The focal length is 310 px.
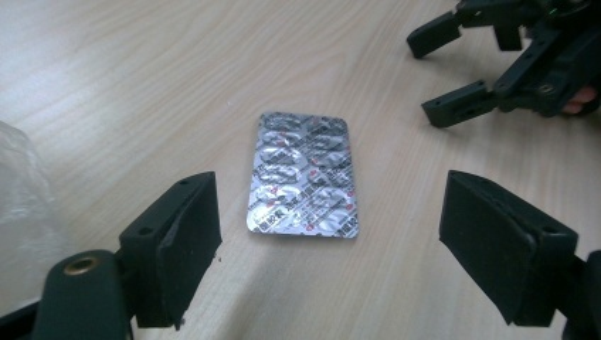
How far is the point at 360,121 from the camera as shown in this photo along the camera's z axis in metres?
0.22

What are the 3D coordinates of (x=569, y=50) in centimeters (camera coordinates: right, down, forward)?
(14.9, -6.7, 17.0)

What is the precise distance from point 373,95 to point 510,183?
0.364ft

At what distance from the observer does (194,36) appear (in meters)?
0.25

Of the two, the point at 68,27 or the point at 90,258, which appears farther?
the point at 68,27

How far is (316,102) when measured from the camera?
223mm

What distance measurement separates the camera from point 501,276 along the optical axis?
0.07 meters

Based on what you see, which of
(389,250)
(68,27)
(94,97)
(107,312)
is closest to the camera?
(107,312)

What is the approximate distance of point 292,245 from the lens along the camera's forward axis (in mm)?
158

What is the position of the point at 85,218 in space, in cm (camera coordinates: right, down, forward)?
(-10.8, 2.4, 15.3)

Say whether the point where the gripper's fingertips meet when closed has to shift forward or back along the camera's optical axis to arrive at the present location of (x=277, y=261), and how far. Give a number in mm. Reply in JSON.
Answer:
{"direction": "forward", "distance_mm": 39}

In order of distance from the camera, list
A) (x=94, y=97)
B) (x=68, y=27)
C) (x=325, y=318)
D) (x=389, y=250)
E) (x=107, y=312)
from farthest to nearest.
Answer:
1. (x=68, y=27)
2. (x=94, y=97)
3. (x=389, y=250)
4. (x=325, y=318)
5. (x=107, y=312)

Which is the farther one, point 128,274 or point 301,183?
point 301,183

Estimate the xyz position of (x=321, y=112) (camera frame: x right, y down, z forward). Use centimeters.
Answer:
(1.4, -4.1, 21.7)

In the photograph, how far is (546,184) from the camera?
203 millimetres

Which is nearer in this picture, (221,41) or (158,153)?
(158,153)

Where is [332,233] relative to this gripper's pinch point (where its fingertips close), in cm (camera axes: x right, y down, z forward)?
(0.6, 2.4, 4.2)

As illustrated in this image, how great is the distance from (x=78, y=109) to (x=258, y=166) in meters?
0.12

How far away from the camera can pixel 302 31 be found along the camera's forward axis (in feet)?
0.90

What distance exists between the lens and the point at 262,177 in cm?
16.9

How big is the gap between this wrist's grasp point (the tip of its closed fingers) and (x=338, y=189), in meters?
0.06

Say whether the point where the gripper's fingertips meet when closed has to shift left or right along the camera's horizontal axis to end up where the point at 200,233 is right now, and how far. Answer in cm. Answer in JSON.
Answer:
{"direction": "left", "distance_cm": 3.7}

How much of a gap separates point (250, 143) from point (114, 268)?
13.8cm

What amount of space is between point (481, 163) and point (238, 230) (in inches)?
6.51

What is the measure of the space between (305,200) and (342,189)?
2.3 centimetres

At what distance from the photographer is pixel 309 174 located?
17.4cm

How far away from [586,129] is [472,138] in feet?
0.34
